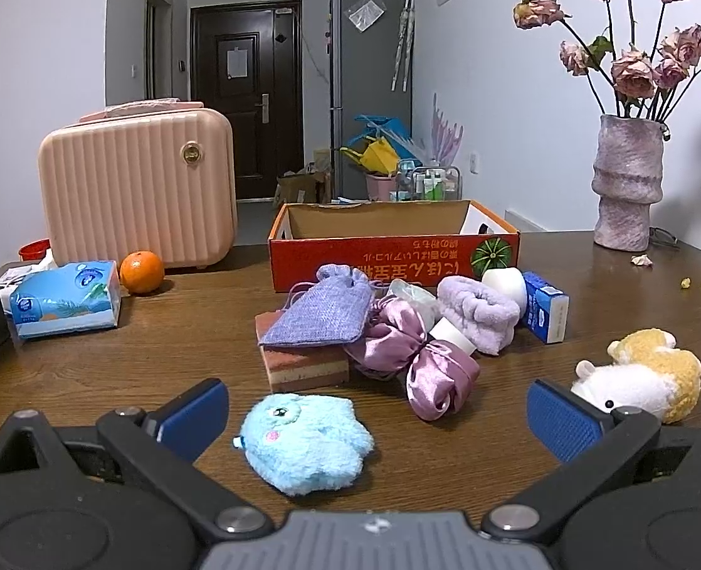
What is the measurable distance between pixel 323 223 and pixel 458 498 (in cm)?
58.7

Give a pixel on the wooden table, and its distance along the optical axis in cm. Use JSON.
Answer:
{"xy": [131, 369], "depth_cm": 42.6}

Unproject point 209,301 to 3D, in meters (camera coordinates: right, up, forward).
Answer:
(-0.180, -0.021, 0.581)

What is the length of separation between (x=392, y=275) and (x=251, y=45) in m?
4.63

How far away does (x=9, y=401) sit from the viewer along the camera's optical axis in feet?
1.17

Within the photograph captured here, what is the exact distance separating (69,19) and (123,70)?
568mm

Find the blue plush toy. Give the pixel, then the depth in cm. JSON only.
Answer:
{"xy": [307, 441], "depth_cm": 28.4}

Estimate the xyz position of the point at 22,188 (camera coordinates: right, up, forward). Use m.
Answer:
(-2.169, 0.605, 2.483)

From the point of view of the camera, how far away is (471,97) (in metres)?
2.01

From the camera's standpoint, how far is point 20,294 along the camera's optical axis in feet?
1.50

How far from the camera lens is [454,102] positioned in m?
2.24

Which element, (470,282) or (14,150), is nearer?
(470,282)

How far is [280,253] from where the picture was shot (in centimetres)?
58.1

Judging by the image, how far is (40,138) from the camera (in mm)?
2397

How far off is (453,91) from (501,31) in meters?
0.66

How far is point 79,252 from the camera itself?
63.5cm

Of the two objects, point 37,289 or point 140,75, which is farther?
point 140,75

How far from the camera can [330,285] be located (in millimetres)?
410
